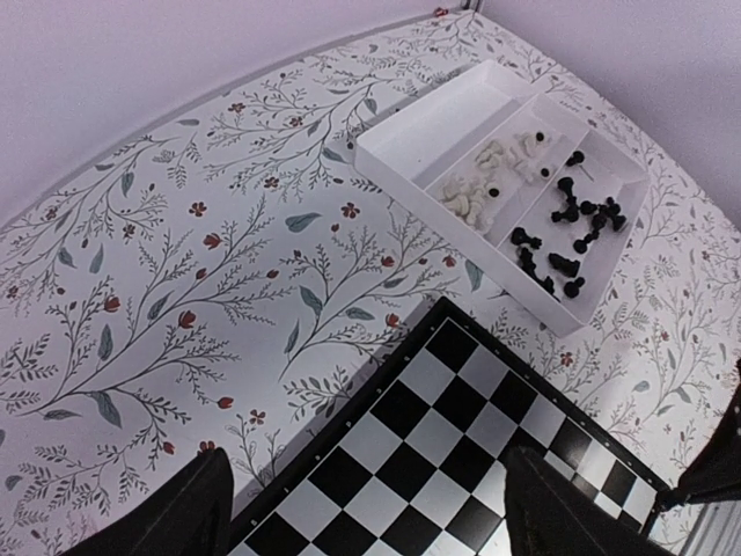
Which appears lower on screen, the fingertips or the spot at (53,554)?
the spot at (53,554)
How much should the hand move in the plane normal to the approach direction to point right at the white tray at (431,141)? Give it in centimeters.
6.8 centimeters right; 3.9 centimeters up
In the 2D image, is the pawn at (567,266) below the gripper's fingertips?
no
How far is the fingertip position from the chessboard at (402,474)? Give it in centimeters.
17.2 centimeters
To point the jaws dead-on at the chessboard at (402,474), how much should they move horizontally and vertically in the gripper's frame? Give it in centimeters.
2.3 centimeters right; 14.0 centimeters down
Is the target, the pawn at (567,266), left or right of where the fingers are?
right
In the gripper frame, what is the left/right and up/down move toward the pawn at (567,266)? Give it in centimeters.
19.0 centimeters right; 5.6 centimeters down
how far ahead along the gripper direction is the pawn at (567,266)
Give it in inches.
9.9 inches
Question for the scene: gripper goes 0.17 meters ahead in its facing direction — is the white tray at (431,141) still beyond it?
yes
